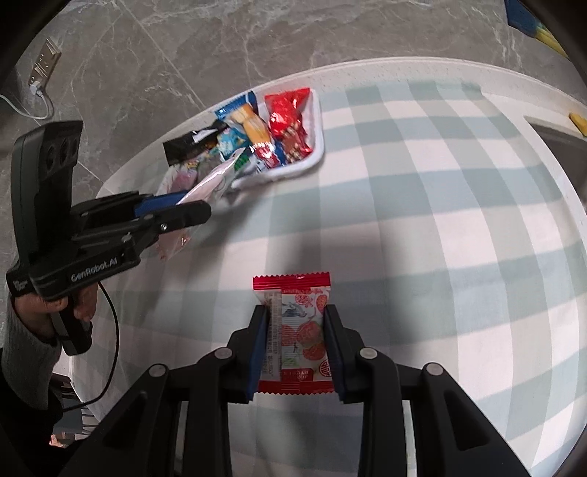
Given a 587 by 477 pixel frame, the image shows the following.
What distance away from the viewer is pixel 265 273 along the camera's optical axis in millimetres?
214

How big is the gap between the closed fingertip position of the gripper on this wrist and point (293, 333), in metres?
0.017

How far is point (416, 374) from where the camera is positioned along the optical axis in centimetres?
6.9

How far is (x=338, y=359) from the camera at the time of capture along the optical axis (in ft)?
0.265

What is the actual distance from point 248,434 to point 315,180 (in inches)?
10.61

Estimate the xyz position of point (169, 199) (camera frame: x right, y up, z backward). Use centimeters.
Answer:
(-10.7, 4.6, -16.6)

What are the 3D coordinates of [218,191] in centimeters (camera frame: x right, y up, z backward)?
(-6.5, 5.3, -17.9)

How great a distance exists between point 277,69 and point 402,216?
1.011ft

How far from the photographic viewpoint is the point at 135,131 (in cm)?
35.9

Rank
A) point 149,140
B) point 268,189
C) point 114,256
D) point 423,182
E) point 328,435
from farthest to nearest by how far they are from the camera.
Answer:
point 149,140
point 268,189
point 423,182
point 328,435
point 114,256

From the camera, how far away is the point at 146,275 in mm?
287

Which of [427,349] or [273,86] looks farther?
[273,86]

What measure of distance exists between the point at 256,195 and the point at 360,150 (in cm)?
13.5

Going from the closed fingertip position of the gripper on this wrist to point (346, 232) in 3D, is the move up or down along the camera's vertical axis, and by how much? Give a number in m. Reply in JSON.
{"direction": "up", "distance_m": 0.055}

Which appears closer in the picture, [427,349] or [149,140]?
[427,349]

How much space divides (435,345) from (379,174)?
0.173 metres

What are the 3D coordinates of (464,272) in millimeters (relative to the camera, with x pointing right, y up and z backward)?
(142, -16, -148)

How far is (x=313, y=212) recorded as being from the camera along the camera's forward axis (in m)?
0.224

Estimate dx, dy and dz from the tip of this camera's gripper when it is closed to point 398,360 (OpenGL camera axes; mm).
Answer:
(77, -45, -14)

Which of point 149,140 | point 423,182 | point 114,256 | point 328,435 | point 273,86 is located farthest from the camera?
point 149,140

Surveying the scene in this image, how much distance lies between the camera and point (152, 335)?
0.780 ft

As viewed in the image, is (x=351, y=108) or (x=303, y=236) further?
(x=351, y=108)

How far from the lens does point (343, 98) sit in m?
0.288

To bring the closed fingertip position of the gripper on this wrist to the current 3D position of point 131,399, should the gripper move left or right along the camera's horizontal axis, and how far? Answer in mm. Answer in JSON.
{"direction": "left", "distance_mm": 55}

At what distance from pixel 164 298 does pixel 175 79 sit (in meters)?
0.374

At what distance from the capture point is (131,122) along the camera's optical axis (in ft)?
1.093

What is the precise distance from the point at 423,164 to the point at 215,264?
0.842 ft
